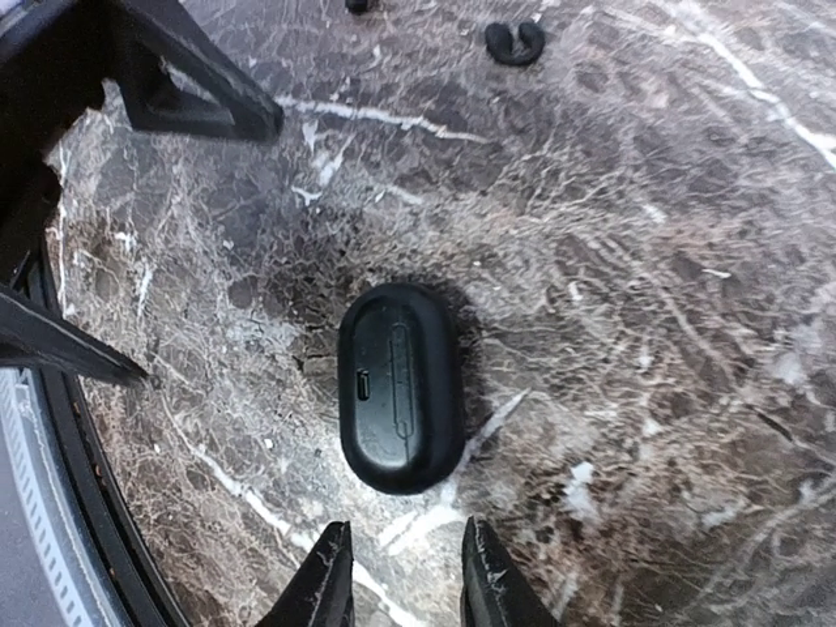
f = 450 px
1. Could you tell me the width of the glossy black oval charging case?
1.5 in.
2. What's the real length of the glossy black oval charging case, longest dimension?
2.5 in.
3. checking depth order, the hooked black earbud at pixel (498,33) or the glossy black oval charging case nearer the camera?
The glossy black oval charging case.
